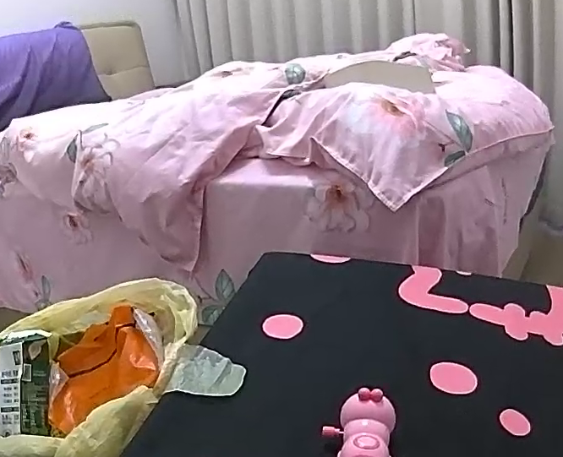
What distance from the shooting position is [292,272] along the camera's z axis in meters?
0.601

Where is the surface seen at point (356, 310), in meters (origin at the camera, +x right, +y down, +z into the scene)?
(0.075, 0.081, 0.516)

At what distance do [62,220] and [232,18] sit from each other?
207.2 centimetres

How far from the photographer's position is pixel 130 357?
17.00 inches

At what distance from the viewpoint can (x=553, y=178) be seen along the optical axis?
2158 mm

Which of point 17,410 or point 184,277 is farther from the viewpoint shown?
point 184,277

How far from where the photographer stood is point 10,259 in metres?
1.279

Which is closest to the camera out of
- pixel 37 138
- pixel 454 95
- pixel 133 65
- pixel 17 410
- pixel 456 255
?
pixel 17 410

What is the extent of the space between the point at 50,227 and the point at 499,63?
1941mm

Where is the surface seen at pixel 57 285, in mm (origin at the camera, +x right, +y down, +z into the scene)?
(-546, 118, 1191)

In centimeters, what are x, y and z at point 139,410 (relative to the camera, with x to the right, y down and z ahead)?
(-11.3, 13.9, 38.0)

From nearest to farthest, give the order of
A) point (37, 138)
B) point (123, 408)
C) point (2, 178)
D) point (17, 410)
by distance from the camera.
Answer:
point (123, 408) < point (17, 410) < point (37, 138) < point (2, 178)

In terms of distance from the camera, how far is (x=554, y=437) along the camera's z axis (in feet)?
1.106

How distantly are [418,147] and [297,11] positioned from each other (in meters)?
2.211

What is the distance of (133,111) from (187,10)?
232.2 cm

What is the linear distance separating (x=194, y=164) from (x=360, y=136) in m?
0.278

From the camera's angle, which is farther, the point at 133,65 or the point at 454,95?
the point at 133,65

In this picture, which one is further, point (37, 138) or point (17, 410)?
point (37, 138)

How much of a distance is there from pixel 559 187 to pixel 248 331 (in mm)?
2135

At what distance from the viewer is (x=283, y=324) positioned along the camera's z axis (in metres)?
0.494

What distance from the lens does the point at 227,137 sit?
83.6 centimetres

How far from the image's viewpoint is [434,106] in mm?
717

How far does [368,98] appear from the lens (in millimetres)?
710
